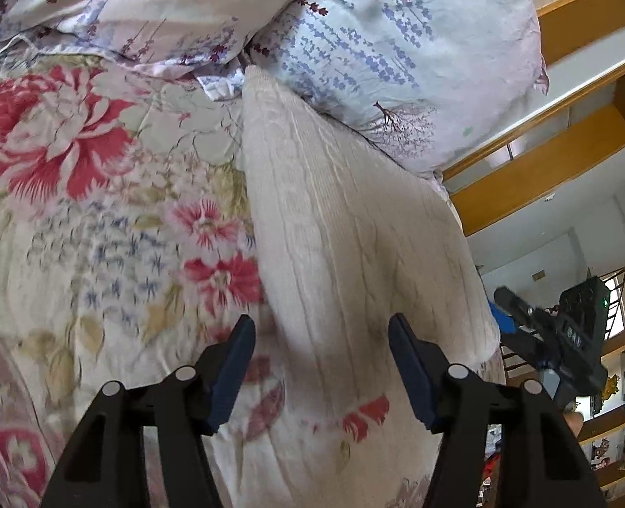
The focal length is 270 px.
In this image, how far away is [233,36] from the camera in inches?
6.15

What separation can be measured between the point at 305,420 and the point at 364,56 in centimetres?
31.2

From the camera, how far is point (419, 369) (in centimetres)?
8.0

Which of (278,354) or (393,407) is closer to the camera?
(278,354)

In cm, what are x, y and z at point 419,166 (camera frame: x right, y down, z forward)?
(17.7, -14.6, 41.2)

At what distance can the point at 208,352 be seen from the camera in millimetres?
86

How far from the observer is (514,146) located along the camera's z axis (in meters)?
1.230

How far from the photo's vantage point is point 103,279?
90 mm

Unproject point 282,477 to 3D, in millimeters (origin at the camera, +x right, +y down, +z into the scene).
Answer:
(-16, 112, 101)

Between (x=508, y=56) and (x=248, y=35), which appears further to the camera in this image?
(x=508, y=56)

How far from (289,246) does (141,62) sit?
180mm

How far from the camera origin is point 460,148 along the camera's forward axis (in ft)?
1.256

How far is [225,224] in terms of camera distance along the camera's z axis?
5.76 inches

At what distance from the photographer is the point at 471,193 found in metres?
1.498

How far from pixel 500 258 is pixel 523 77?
3778 mm

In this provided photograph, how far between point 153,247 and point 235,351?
0.065m

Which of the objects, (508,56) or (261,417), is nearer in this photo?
(261,417)
